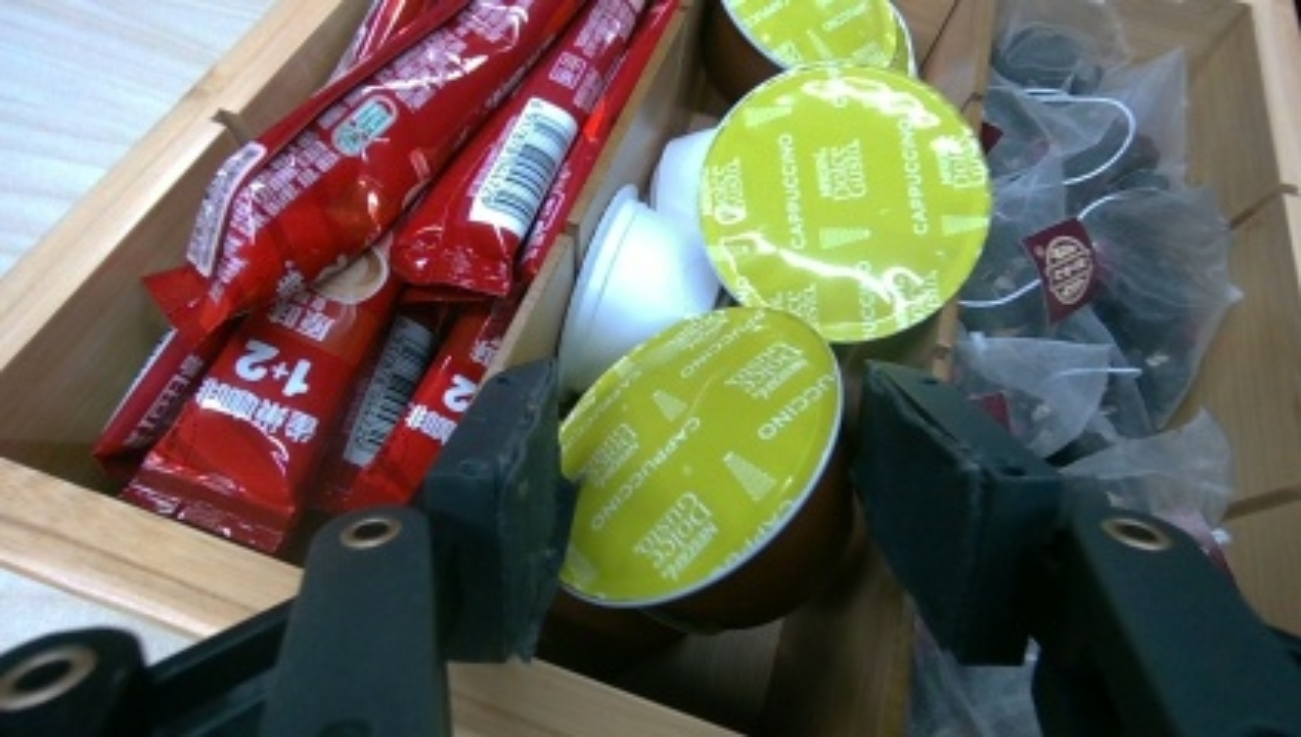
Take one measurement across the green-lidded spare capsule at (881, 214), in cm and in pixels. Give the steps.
True size: about 5.4 cm
Endpoints: (712, 139), (976, 257)
Apparent size = sqrt((976 - 712)^2 + (257 - 139)^2) = 289 px
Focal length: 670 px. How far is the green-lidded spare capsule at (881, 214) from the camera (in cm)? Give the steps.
Distance = focal length * true size / apparent size = 670 * 5.4 / 289 = 12.5 cm
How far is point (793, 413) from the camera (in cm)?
8.4
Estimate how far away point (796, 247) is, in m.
0.12
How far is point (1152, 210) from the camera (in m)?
0.15
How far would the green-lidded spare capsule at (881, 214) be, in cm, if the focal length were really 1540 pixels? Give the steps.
Distance = focal length * true size / apparent size = 1540 * 5.4 / 289 = 28.8 cm
